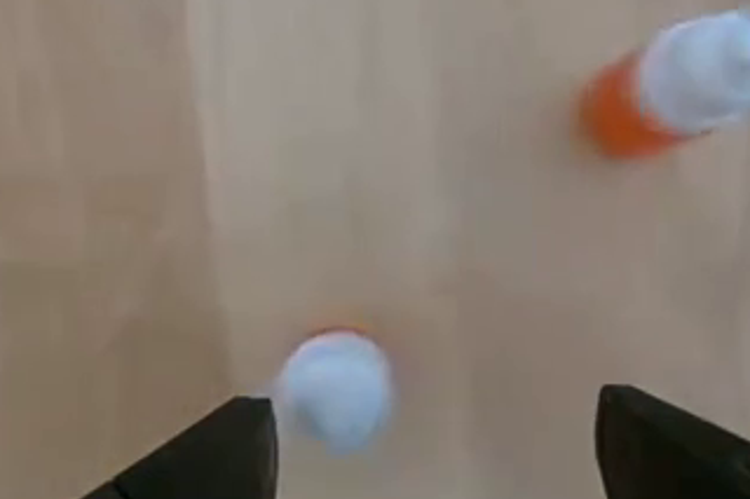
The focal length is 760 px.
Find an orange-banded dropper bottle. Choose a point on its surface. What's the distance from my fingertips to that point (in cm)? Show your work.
Where the fingertips would meet: at (442, 414), depth ~ 10.9 cm
Orange-banded dropper bottle: at (687, 85), depth ~ 11.6 cm
Forward = object depth - fingertip depth = 11.6 - 10.9 = 0.7 cm
Right of the fingertips ~ 3.8 cm
Down from the fingertips ~ -4.9 cm
Distance = sqrt(forward**2 + right**2 + down**2) = sqrt(0.7**2 + 3.8**2 + (-4.9)**2) = 6.2 cm
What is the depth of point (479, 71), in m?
0.14
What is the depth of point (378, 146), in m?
0.14
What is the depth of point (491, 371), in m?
0.14
